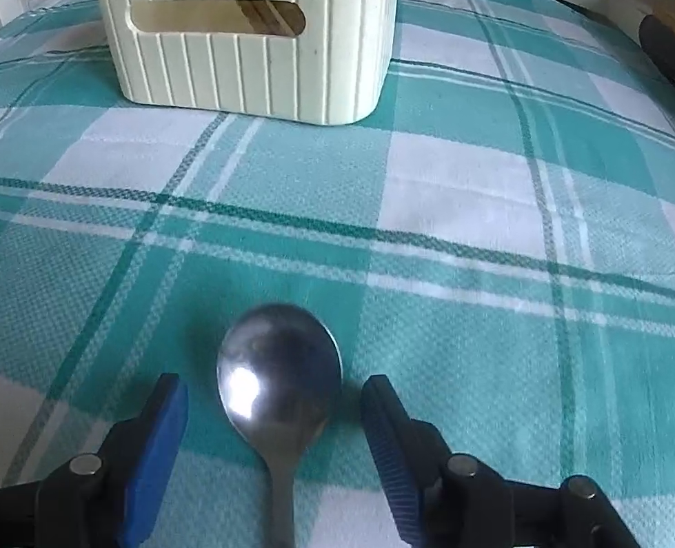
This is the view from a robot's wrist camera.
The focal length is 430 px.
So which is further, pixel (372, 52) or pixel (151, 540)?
pixel (372, 52)

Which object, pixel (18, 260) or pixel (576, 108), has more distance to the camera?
pixel (576, 108)

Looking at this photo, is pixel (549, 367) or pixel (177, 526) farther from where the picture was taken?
pixel (549, 367)

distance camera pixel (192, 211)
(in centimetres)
around 17.0 cm

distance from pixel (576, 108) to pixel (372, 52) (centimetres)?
around 17.6 cm

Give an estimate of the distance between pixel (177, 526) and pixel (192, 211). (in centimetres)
around 12.3 cm

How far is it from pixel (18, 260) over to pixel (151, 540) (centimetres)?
around 13.2 cm

